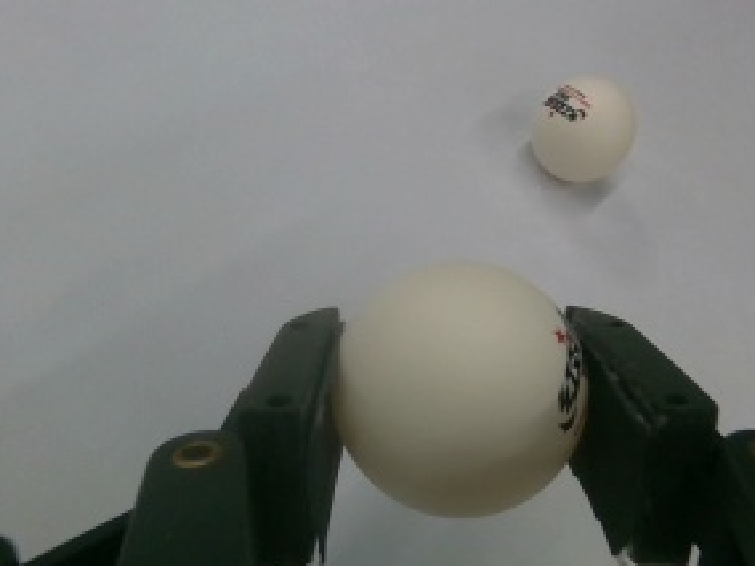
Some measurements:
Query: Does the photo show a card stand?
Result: no
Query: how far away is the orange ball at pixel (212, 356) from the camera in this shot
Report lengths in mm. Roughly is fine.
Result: no orange ball visible
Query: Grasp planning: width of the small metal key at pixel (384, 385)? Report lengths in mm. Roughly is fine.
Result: not visible
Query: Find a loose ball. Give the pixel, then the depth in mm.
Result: (583, 126), 210mm
